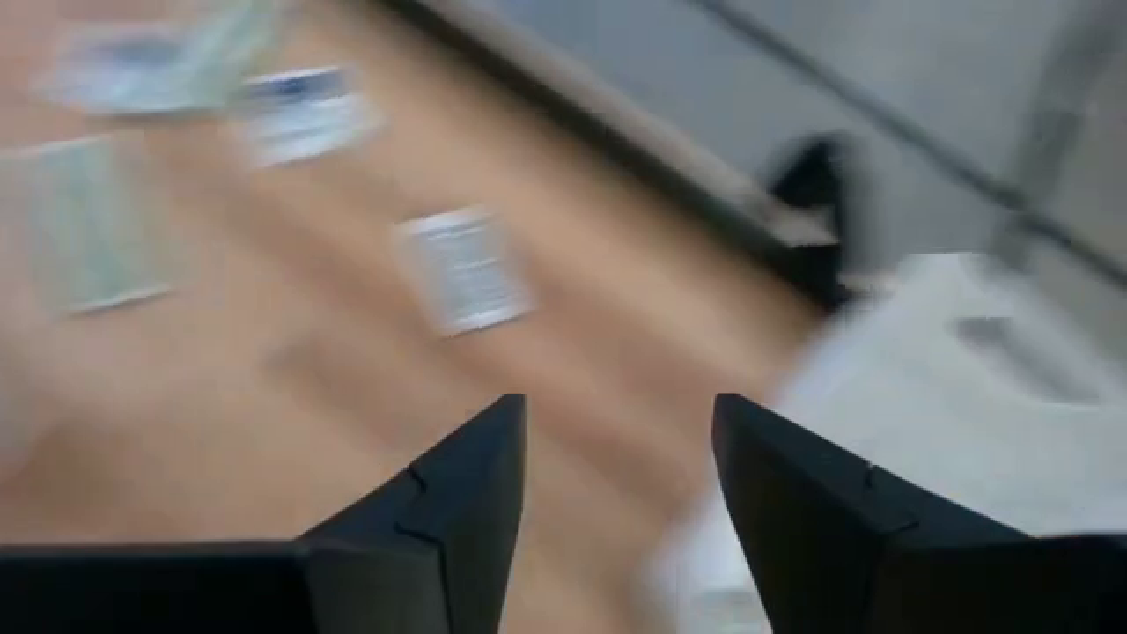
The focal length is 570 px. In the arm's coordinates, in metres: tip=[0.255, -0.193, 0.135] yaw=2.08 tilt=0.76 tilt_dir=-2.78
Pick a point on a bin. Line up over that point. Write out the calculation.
Bin: at (953, 405)
Going straight down, the gripper lands at: (548, 489)
Error right in the picture: about 0.207 m
Error up in the picture: about 0.042 m
Picture right, in the arm's axes = (cos(yaw), sin(yaw)) = (cos(2.08), sin(2.08)) = (-0.487, 0.873)
Picture up, in the arm's axes = (-sin(yaw), cos(yaw)) = (-0.873, -0.487)
Move = error right * picture right + error up * picture up = 0.207 * (-0.487, 0.873) + 0.042 * (-0.873, -0.487) = (-0.137, 0.160) m
New position = tip + move = (0.255, -0.193) + (-0.137, 0.160) = (0.118, -0.033) m
Distance to move = sqrt((-0.137)^2 + 0.160^2) = 0.211 m
Lined up to begin with (within 0.02 m)? 0.211 >= 0.02, so no
